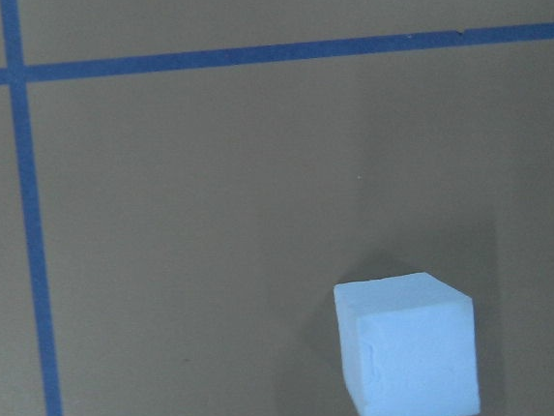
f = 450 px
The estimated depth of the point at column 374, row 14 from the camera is 26.8 centimeters.
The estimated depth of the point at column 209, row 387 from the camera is 28.0 centimeters.
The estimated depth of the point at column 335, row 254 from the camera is 27.8 centimeters.
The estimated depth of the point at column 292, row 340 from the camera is 28.0 centimeters.
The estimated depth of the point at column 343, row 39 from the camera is 26.8 centimeters.
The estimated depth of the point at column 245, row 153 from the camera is 26.9 centimeters.
